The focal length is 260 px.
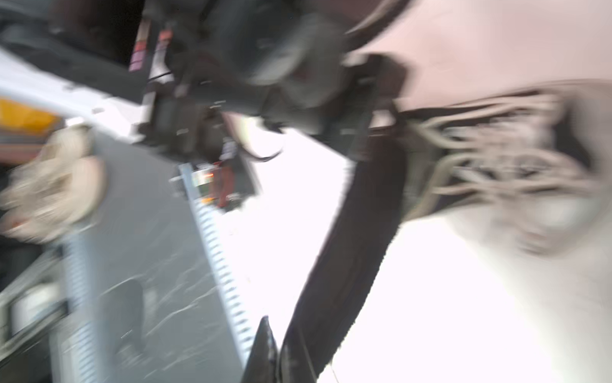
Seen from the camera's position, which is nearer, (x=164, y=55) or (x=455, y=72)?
(x=164, y=55)

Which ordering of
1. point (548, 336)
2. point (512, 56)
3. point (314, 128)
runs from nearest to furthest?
point (314, 128) < point (548, 336) < point (512, 56)

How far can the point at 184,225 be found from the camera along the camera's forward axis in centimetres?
43.6

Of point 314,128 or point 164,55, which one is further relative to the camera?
point 314,128

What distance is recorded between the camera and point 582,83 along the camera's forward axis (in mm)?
265

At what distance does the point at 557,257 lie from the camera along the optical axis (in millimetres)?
256

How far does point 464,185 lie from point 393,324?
157 mm

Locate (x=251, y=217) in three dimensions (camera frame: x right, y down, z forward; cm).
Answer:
(-8.4, 3.6, 38.5)

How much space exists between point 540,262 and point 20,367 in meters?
1.071

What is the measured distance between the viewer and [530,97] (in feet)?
0.905

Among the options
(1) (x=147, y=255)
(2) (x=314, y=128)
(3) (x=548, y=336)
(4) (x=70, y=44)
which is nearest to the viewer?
(4) (x=70, y=44)

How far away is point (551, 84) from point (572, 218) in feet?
0.399

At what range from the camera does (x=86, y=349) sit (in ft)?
1.613

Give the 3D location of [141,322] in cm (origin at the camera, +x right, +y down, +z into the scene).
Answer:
(-29.6, 21.8, 44.3)

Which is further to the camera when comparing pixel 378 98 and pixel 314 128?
pixel 314 128

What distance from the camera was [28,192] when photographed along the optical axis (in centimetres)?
61.4

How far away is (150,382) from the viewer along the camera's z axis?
0.413 m

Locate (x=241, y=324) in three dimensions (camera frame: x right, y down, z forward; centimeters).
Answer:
(-9.3, 17.5, 36.4)

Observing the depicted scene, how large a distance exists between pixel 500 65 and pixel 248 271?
0.381 meters

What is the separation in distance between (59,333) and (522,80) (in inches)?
35.97

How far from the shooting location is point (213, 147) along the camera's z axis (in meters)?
0.387

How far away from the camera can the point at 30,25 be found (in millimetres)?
89

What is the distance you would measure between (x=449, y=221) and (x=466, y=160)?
61 mm
